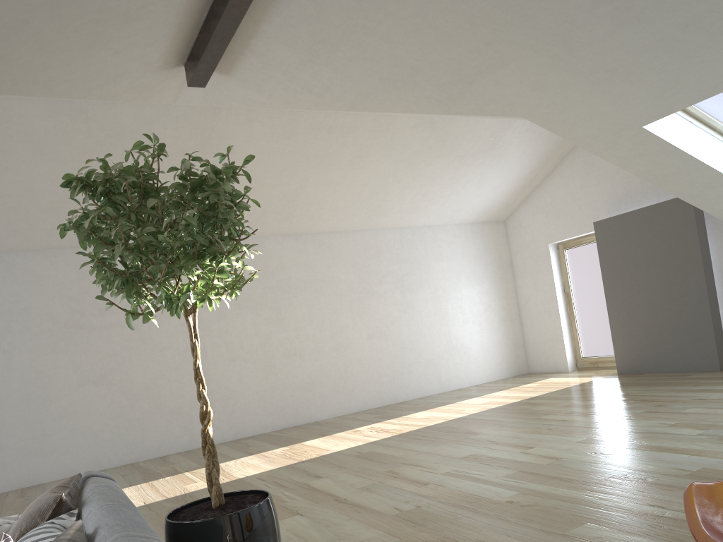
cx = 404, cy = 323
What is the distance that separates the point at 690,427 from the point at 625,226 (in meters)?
4.34

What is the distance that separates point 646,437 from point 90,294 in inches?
260

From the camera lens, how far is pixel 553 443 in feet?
17.0

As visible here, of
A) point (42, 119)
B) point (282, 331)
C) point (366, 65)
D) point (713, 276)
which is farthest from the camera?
point (282, 331)

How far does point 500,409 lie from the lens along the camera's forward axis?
7483 millimetres

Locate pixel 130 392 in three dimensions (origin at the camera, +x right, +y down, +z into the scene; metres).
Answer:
(-3.47, 0.88, 7.94)

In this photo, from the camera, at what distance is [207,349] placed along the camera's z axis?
8465 mm

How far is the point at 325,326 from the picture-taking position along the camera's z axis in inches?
368

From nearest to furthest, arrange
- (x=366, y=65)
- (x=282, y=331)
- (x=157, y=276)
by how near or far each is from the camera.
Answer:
(x=157, y=276), (x=366, y=65), (x=282, y=331)

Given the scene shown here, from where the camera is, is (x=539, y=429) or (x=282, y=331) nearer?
(x=539, y=429)

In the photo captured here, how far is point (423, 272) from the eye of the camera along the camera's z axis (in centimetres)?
1031

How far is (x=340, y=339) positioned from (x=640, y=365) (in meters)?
4.33

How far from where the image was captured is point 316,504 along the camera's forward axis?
14.6 feet

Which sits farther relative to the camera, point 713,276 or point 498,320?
point 498,320

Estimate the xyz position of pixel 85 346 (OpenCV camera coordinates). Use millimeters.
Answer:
(-3936, 295, 7730)

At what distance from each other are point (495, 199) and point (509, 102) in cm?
523

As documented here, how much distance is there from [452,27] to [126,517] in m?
3.81

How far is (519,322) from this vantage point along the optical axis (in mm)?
11244

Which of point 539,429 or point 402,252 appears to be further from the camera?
point 402,252

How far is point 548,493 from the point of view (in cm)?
383

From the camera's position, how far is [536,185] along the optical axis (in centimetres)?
1045

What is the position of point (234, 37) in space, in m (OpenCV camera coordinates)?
(-1.35, -2.25, 4.94)

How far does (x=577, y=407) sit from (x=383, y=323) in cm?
389
